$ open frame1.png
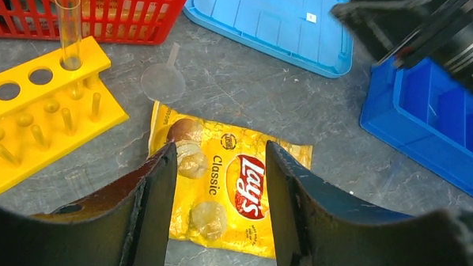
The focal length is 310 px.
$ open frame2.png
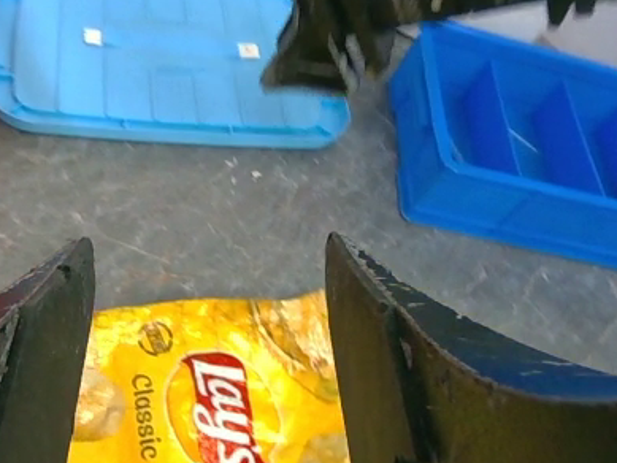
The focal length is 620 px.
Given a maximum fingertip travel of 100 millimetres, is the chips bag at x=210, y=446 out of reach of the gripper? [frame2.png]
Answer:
yes
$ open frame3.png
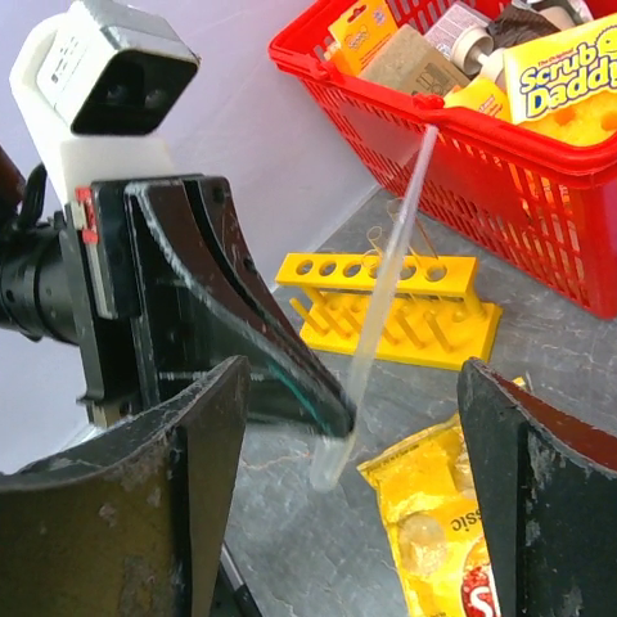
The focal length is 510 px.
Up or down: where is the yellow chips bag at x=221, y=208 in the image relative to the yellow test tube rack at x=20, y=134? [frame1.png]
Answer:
down
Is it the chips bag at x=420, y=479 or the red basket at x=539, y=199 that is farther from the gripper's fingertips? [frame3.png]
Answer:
chips bag
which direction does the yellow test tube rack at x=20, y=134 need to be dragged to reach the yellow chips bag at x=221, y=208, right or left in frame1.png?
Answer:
right
